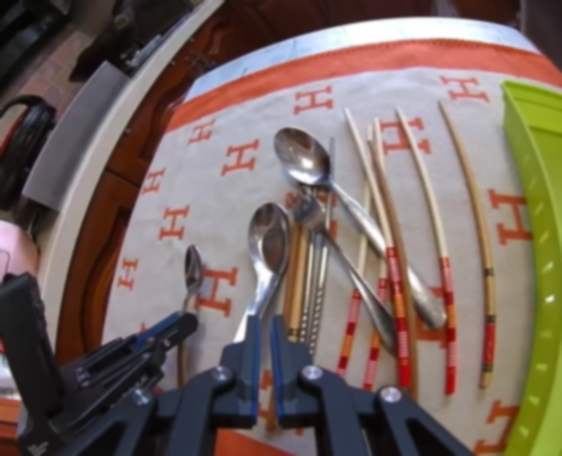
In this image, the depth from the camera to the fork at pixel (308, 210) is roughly 7.5 in.
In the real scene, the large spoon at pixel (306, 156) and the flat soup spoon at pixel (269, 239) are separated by 3.1 in, point to point.
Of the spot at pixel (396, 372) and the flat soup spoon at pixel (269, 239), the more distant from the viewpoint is the flat soup spoon at pixel (269, 239).
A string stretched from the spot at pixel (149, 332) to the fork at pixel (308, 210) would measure 6.2 in.
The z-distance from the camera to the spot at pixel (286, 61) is 13.5 in.
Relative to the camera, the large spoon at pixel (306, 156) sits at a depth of 8.5 in.
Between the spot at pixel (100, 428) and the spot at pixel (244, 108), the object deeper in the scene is the spot at pixel (244, 108).
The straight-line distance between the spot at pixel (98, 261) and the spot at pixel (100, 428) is 17.6 in.
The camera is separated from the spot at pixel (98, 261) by 15.1 in.
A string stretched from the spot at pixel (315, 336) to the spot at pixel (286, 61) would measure 15.1 in.
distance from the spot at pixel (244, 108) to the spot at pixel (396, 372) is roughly 13.5 in
